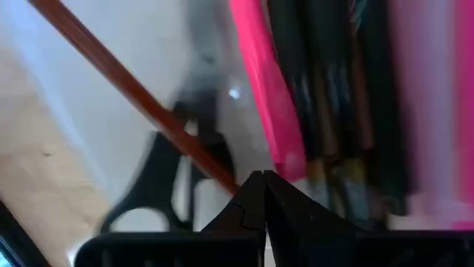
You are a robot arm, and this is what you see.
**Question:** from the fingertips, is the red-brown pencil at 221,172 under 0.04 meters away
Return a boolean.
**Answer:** true

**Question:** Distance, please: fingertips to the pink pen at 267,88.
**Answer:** That's about 4.1 centimeters.

